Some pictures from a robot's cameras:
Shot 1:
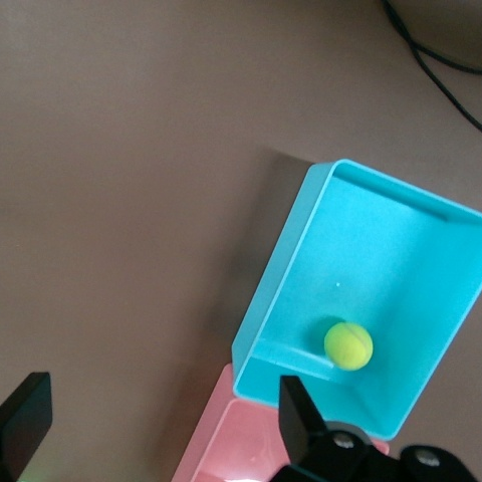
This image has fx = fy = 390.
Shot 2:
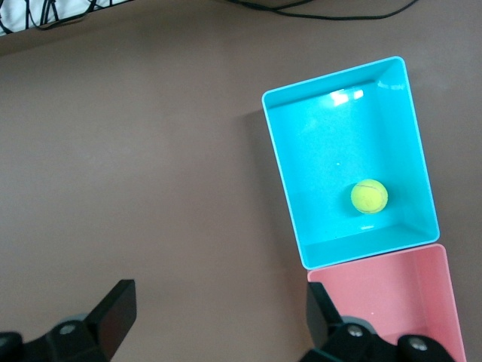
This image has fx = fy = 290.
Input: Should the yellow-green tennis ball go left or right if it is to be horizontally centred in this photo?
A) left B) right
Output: A
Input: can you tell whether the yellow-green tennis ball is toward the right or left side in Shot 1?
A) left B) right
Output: B
